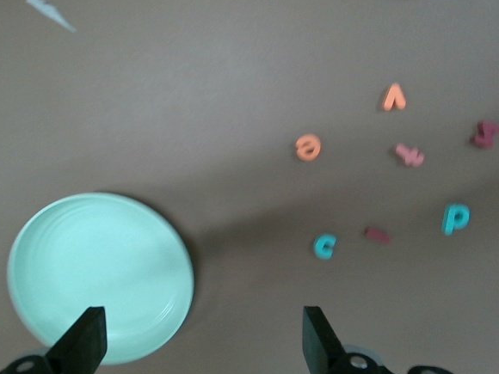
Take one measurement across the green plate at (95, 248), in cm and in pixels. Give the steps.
Actual size ≈ 19.8 cm
Opposite edges: (12, 248), (190, 303)
Apparent size = sqrt((190 - 12)^2 + (303 - 248)^2) = 186 px
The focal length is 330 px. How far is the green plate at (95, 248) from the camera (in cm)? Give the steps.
Distance from the camera = focal length * actual size / apparent size = 330 * 19.8 / 186 = 35.1 cm
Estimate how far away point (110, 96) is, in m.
0.348
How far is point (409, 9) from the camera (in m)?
0.336
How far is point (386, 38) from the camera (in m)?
0.341
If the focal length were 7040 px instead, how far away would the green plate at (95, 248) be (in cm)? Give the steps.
Distance from the camera = focal length * actual size / apparent size = 7040 * 19.8 / 186 = 749.4 cm
